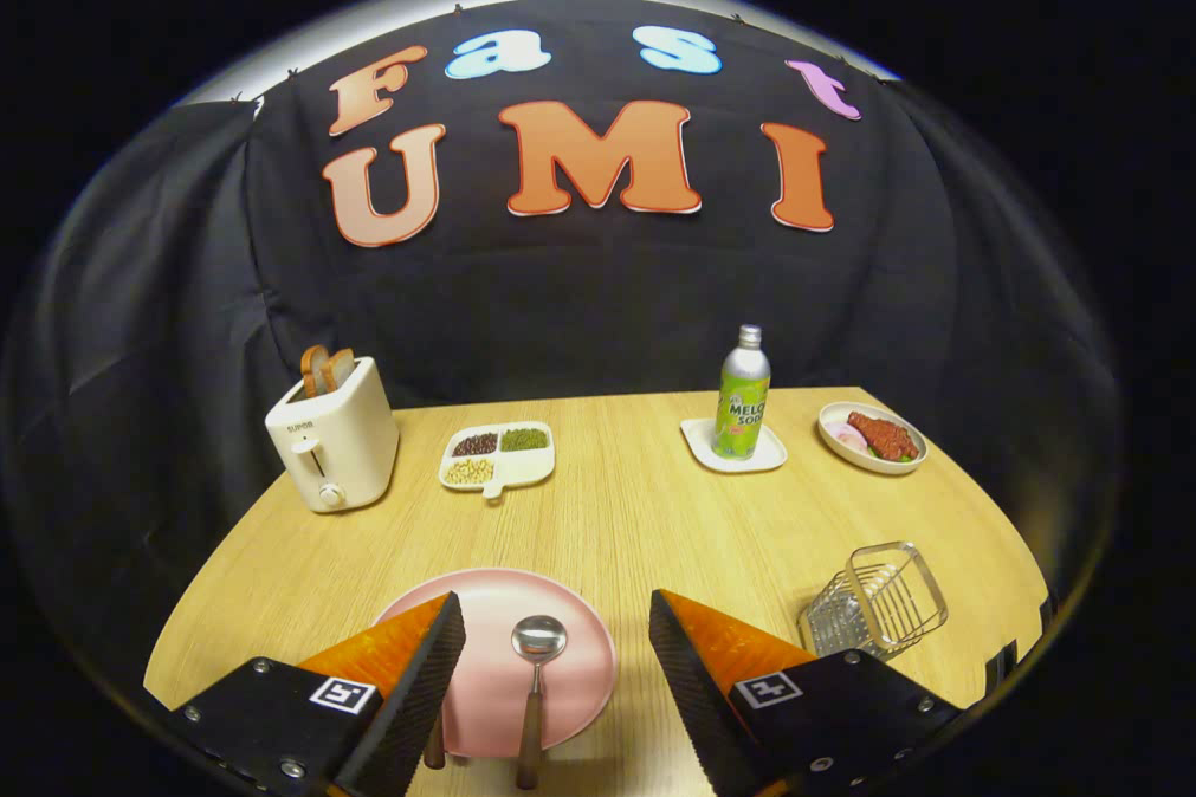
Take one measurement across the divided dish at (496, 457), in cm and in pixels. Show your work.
Physical size ≈ 16.1 cm
Opposite edges: (439, 467), (555, 456)
Size in pixels = sqrt((555 - 439)^2 + (467 - 456)^2) = 117 px
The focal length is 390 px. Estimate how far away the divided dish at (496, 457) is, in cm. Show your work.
Distance = focal length * physical size / size in pixels = 390 * 16.1 / 117 = 53.7 cm
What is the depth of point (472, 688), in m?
0.237
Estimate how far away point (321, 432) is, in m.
0.391
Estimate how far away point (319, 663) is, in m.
0.077
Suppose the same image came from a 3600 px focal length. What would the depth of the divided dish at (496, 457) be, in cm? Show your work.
Distance = focal length * physical size / size in pixels = 3600 * 16.1 / 117 = 495.4 cm
